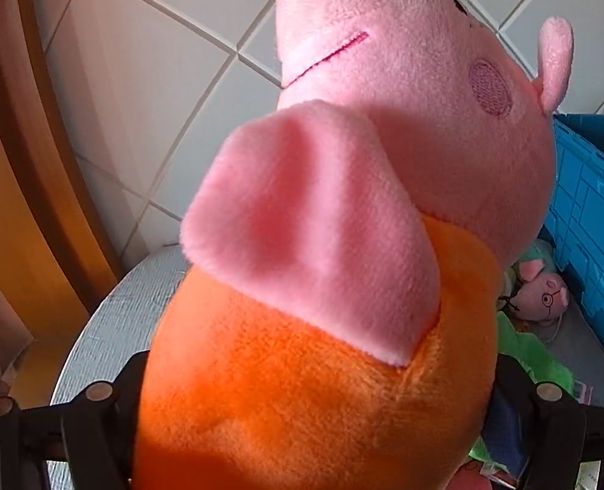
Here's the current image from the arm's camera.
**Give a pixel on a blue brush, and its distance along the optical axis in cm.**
blue brush not visible

**What's the distance to pixel (379, 290) from the camera position? Roughly is fine.**
7 centimeters

**Give the pixel coordinates of the orange pig toy.**
(315, 413)

